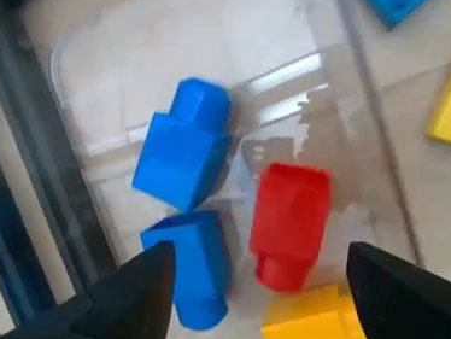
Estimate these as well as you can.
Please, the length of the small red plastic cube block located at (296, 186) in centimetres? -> around 5.9cm
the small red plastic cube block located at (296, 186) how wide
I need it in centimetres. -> around 3.1cm
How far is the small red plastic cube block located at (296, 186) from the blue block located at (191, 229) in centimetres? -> around 5.4cm
